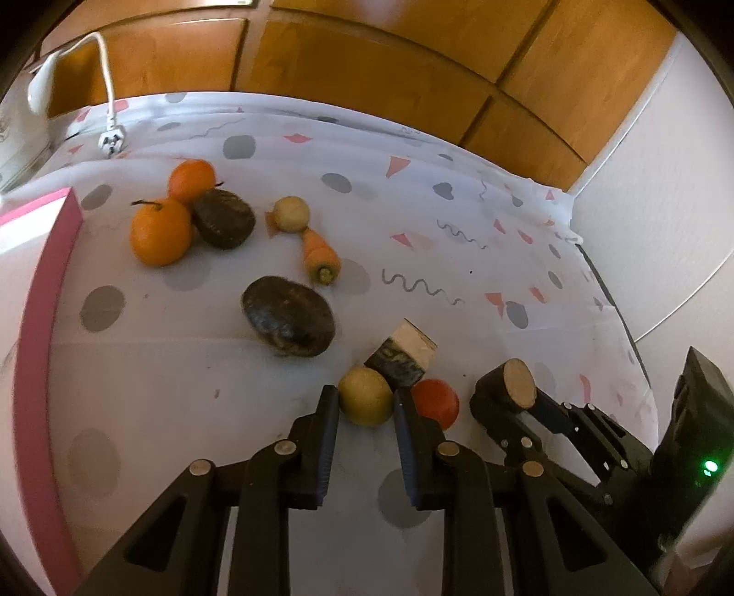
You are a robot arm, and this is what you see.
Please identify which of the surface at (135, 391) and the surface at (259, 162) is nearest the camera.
the surface at (135, 391)

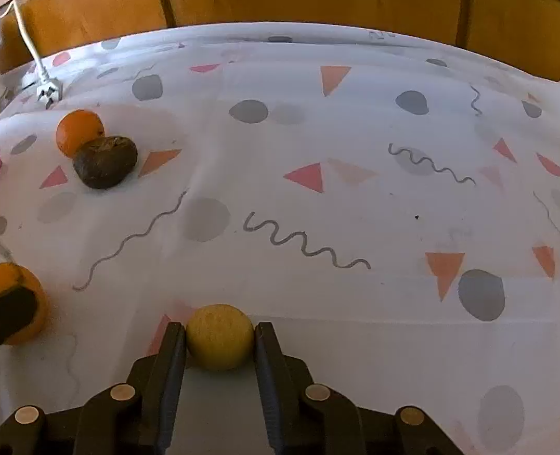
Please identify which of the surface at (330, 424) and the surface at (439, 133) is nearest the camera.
the surface at (330, 424)

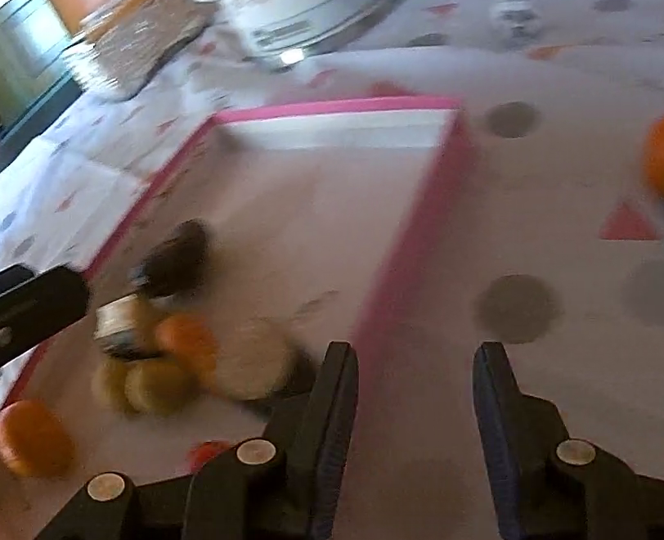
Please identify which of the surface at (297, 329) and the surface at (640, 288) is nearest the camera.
the surface at (640, 288)

